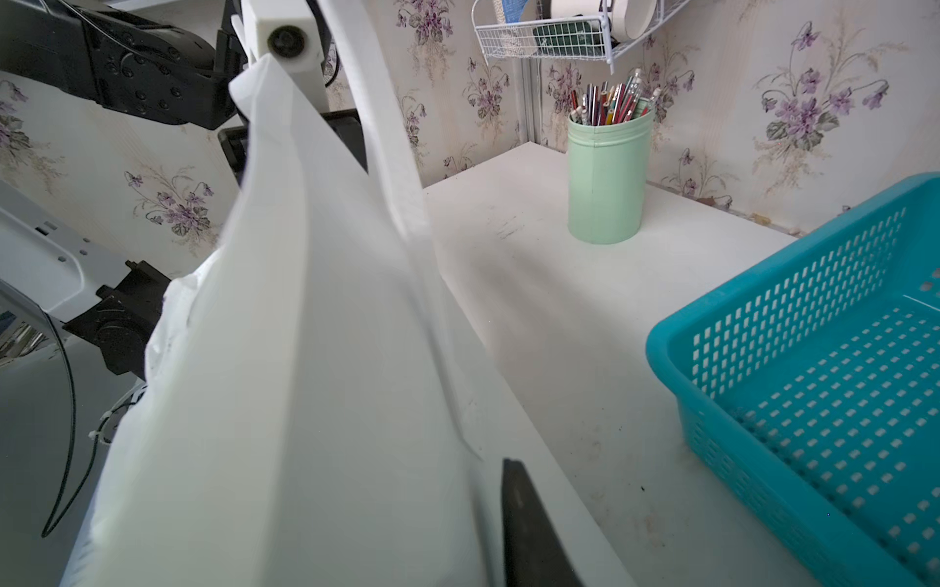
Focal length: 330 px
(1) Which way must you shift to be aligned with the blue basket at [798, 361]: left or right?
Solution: Right.
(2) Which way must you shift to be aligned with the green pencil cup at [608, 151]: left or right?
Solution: Right.
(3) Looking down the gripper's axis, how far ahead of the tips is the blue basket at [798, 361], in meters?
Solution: 0.182 meters.
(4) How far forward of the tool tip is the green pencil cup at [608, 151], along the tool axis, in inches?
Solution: 14.4 inches.
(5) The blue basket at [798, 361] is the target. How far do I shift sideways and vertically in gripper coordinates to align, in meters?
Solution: 0.294 meters to the right / 0.100 meters down.
